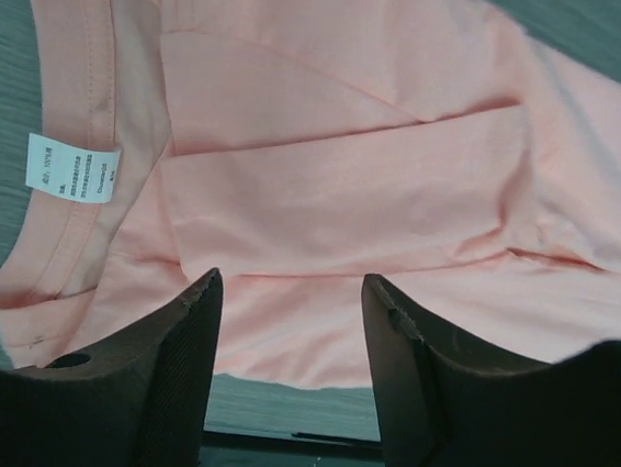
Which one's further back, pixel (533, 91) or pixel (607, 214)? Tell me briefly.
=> Ranking pixel (533, 91) and pixel (607, 214) by depth, the farther comes out as pixel (607, 214).
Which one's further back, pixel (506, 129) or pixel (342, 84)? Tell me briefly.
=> Ranking pixel (506, 129) and pixel (342, 84) by depth, the farther comes out as pixel (506, 129).
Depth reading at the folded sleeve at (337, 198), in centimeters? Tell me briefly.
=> From the lens, the folded sleeve at (337, 198) is about 22.9 centimeters away.
